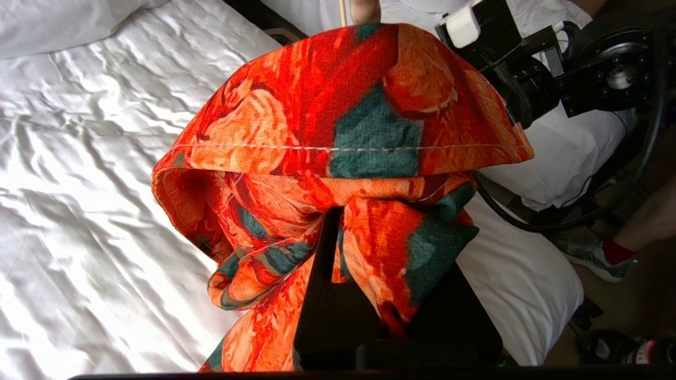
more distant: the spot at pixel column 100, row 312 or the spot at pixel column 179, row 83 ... the spot at pixel column 179, row 83
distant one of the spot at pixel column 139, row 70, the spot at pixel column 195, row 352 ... the spot at pixel column 139, row 70
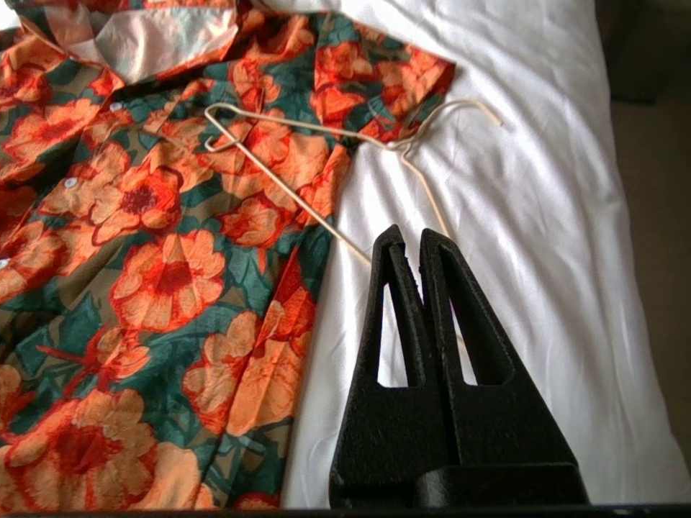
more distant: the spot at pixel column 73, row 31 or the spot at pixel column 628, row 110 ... the spot at pixel column 628, row 110
